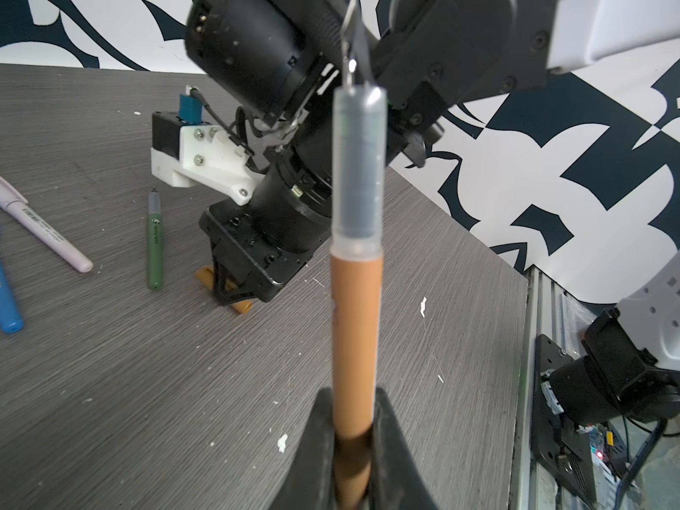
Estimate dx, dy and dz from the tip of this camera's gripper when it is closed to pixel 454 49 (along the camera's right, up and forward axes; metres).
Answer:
(0.043, 0.124, 0.013)

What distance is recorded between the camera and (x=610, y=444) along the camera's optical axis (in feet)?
1.195

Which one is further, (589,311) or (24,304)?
(589,311)

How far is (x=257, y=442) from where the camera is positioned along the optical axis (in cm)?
21.8

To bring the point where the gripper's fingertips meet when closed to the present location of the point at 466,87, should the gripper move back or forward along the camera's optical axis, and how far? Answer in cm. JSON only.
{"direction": "forward", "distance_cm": 1.9}

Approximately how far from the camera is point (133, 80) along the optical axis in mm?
435

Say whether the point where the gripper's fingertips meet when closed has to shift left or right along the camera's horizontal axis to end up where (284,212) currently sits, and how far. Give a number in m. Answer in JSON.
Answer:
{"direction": "left", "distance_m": 0.037}

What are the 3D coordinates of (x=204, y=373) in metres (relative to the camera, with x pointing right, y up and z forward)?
(-0.107, -0.087, 0.231)

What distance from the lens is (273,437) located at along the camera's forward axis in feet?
0.735

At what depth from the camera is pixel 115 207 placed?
289mm

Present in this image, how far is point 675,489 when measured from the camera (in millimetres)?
366

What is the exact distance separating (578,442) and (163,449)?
0.430 metres

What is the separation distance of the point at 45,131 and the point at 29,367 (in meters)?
0.254

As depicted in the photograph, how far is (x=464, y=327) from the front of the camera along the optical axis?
40.1cm

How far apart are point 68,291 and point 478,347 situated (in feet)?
1.445

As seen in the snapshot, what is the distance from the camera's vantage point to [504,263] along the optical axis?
1.902 feet

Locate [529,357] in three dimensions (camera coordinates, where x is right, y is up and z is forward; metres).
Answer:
(0.276, -0.139, 0.412)

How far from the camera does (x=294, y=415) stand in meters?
0.239

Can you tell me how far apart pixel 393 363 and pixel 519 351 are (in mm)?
236

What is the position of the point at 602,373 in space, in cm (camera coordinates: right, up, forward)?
(28.3, -12.0, 30.3)

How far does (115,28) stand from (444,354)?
65.1cm

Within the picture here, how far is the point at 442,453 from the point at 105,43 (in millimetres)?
681

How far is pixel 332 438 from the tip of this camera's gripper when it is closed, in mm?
23

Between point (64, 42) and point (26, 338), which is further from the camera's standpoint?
point (64, 42)

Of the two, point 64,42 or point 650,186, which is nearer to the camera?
point 64,42

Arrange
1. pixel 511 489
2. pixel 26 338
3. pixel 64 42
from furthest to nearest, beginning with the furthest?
pixel 64 42, pixel 511 489, pixel 26 338

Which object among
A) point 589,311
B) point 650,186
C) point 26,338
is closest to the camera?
point 26,338
